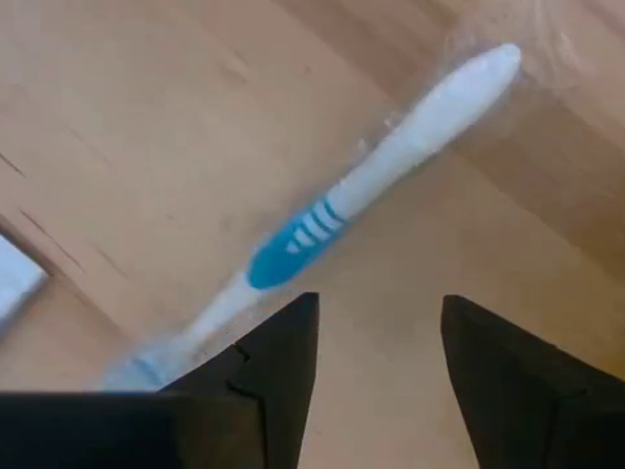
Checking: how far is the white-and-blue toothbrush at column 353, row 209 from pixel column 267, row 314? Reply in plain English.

They're about 0.044 meters apart.

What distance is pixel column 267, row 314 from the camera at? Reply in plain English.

Close to 0.133 meters.

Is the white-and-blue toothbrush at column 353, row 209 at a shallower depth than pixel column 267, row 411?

no

